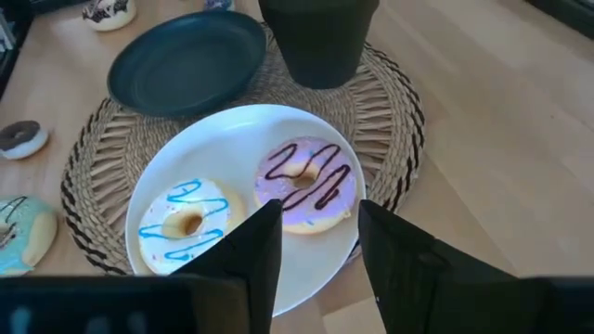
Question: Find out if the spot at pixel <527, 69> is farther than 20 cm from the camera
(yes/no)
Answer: yes

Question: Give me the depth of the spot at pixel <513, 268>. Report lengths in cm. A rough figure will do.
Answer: 21

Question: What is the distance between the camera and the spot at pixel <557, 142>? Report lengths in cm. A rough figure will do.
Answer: 27

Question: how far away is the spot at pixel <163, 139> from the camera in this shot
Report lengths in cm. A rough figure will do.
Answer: 33

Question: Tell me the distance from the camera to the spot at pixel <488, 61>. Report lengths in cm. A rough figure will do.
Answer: 33

